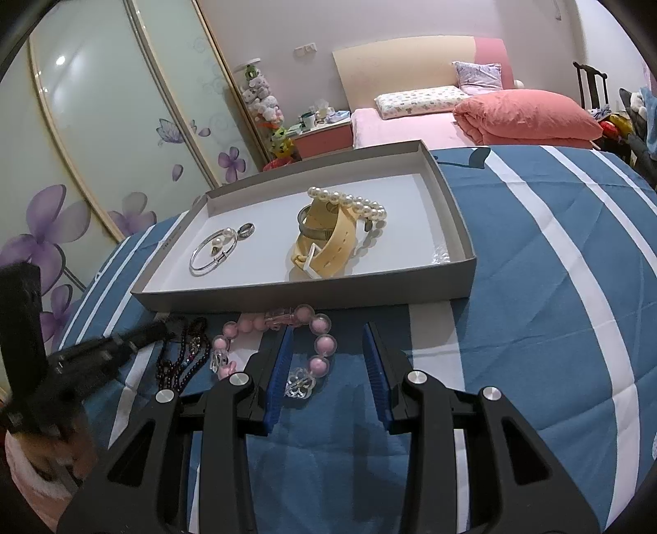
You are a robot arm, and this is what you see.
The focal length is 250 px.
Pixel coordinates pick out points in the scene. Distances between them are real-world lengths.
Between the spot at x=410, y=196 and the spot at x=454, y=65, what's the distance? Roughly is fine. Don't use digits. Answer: Eighty-two inches
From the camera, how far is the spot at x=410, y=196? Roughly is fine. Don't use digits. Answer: Ten inches
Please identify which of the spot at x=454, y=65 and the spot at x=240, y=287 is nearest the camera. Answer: The spot at x=240, y=287
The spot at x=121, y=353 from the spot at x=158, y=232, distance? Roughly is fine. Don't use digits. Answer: Fifteen inches
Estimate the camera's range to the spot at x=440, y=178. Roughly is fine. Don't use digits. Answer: Eight inches
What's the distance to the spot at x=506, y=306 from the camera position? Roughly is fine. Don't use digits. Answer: Five inches
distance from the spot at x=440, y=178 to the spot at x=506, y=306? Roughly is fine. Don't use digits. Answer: Five inches
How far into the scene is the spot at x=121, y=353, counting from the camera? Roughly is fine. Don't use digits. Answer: Five inches
